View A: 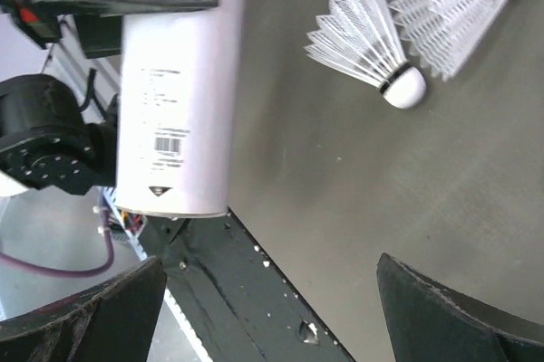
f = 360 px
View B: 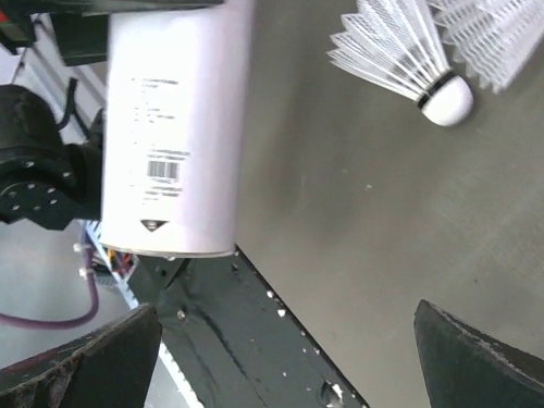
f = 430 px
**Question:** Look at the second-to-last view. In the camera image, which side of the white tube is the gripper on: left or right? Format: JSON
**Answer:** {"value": "right"}

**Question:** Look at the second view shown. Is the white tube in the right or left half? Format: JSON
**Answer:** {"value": "left"}

